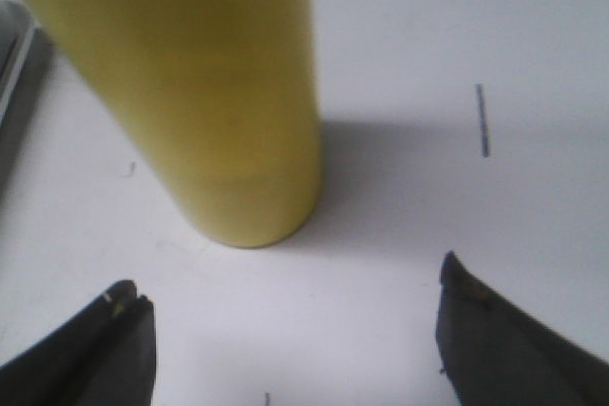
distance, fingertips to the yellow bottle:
6.5 cm
